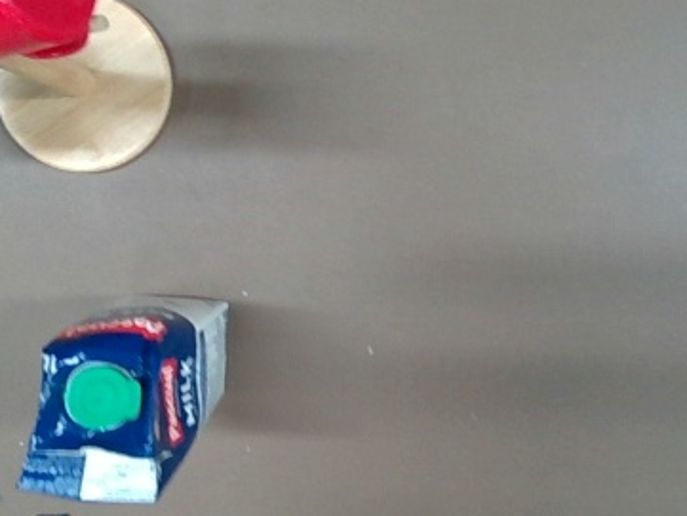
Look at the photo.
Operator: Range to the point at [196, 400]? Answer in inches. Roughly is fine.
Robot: approx. 17 in
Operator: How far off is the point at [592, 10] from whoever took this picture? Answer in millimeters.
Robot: approx. 536 mm
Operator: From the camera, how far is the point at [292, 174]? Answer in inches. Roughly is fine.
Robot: approx. 21 in
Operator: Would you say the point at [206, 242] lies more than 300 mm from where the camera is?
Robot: yep
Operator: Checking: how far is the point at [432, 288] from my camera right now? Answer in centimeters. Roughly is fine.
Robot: approx. 55 cm
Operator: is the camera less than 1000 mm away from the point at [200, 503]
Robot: yep
